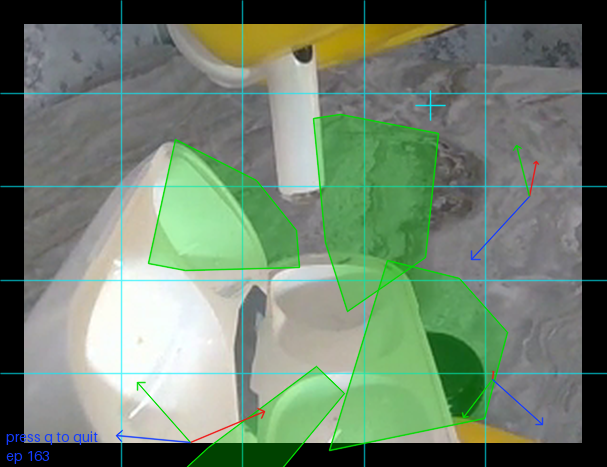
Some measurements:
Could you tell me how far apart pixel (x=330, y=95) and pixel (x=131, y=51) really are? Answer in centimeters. 29.4 cm
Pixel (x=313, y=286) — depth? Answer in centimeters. 8.7 cm
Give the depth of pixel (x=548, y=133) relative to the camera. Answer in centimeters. 51.6 cm
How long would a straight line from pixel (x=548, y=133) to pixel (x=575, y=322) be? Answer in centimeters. 19.4 cm
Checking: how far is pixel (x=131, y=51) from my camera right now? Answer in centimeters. 80.2 cm
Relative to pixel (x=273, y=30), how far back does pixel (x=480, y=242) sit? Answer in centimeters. 36.0 cm
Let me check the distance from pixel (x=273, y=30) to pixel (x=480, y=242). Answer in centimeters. 37.6 cm
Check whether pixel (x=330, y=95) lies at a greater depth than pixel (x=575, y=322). yes
